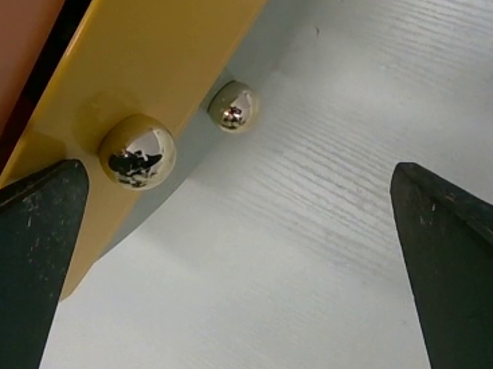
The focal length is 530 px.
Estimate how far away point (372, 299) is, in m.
0.28
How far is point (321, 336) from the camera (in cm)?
29.1
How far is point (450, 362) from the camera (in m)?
0.11
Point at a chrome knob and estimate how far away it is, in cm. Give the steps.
Location: (139, 149)
Edge pixels: (113, 180), (165, 127)
Size in pixels = √((165 - 113)² + (180 - 127)²) = 74 px
Actual size ≈ 2.1 cm
Distance = focal length × actual size / size in pixels = 530 × 2.1 / 74 = 15.0 cm
